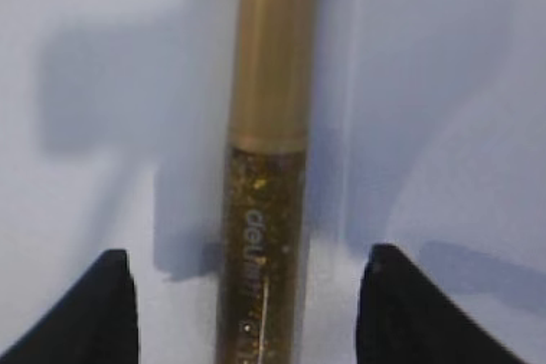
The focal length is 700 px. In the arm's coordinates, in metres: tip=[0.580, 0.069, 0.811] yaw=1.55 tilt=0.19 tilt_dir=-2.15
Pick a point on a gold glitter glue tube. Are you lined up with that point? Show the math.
Gold glitter glue tube: pixel (271, 88)
Going straight down, the gripper lands at: (243, 267)
Error right in the picture: about 0.004 m
Error up in the picture: about 0.031 m
Picture right, in the arm's axes = (cos(yaw), sin(yaw)) = (cos(1.55), sin(1.55)) = (0.021, 1.000)
Picture up, in the arm's axes = (-sin(yaw), cos(yaw)) = (-1.000, 0.021)
Move = error right * picture right + error up * picture up = 0.004 * (0.021, 1.000) + 0.031 * (-1.000, 0.021) = (-0.031, 0.005) m
Goal = tip + move = (0.580, 0.069) + (-0.031, 0.005) = (0.549, 0.074) m
Length of the move = sqrt((-0.031)^2 + 0.005^2) = 0.031 m
Lined up (within 0.02 m)? 0.031 >= 0.02, so no
